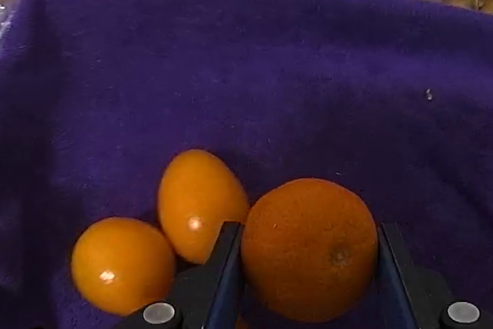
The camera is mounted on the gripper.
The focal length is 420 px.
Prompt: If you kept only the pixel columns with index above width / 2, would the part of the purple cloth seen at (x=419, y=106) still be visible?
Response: Yes.

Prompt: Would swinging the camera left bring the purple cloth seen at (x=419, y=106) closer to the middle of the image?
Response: No.

